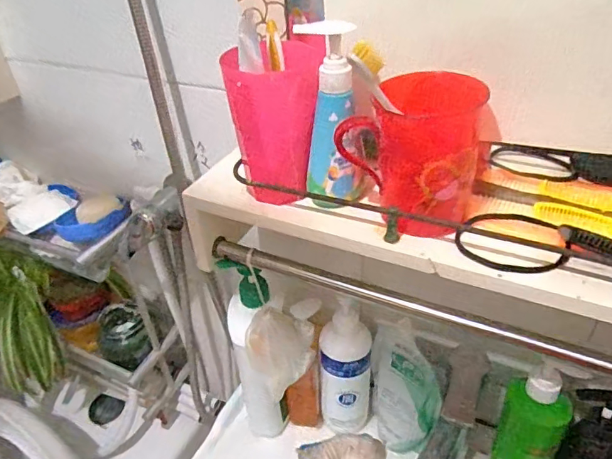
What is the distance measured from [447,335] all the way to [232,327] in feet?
0.84

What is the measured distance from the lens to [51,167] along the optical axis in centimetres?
84.2

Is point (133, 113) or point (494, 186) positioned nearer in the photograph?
point (494, 186)

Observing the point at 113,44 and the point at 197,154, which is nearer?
the point at 197,154

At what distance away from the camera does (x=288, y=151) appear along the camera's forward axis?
421 millimetres

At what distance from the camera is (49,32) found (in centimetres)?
70.6

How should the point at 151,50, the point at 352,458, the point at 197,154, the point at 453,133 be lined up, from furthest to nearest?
1. the point at 197,154
2. the point at 151,50
3. the point at 352,458
4. the point at 453,133

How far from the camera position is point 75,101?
0.79 metres

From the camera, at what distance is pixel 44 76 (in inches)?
28.82

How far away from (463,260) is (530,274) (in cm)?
4.9

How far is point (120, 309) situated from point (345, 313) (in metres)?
0.48

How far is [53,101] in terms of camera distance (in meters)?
0.77

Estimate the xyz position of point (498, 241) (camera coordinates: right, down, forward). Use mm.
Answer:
(155, 10, 394)

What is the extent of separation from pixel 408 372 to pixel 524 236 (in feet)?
0.87

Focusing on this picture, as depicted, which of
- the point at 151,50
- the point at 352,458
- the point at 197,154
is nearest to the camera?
the point at 352,458

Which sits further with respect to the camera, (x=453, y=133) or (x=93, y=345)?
(x=93, y=345)

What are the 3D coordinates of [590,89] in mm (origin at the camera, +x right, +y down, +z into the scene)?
(218, -107, 375)

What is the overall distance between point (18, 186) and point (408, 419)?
2.105 feet

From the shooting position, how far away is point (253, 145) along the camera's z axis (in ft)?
1.39

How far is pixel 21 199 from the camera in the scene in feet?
2.37

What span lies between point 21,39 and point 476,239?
2.175 ft

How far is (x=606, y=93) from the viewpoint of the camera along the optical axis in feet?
1.22

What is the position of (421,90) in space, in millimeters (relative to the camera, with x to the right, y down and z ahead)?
(85, -103, 363)
